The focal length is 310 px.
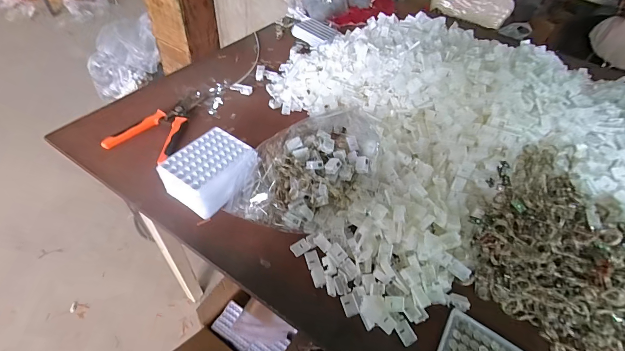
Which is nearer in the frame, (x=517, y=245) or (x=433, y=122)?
(x=517, y=245)

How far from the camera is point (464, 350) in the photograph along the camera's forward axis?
385 mm

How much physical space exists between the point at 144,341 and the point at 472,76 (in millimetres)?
1160

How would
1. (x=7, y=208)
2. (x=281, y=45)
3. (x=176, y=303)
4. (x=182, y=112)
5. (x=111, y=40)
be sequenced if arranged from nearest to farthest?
(x=182, y=112) < (x=281, y=45) < (x=176, y=303) < (x=7, y=208) < (x=111, y=40)

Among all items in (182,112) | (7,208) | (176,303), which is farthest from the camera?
(7,208)

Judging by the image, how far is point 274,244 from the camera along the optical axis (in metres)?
0.48

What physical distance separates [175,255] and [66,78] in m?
1.68

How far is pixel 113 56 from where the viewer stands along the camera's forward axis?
59.98 inches

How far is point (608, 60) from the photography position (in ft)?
5.87

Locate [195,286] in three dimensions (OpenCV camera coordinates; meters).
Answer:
(-0.395, 0.372, 1.029)

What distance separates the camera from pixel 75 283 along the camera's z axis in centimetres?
109.1

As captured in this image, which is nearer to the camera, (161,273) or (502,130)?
(502,130)

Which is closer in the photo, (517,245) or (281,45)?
(517,245)

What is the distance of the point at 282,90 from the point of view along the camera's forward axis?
2.308ft

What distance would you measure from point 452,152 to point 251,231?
1.177 ft

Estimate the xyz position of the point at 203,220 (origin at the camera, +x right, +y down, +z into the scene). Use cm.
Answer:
(-17.3, 7.2, 48.9)

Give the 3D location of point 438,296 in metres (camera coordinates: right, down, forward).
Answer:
(0.178, 0.170, 0.431)

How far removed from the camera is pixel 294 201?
490 mm

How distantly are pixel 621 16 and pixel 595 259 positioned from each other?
86.09 inches

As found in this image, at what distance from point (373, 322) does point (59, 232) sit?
4.532 feet

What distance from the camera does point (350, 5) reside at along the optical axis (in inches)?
43.90

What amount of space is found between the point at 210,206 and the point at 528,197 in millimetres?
462

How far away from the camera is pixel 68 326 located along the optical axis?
3.258ft
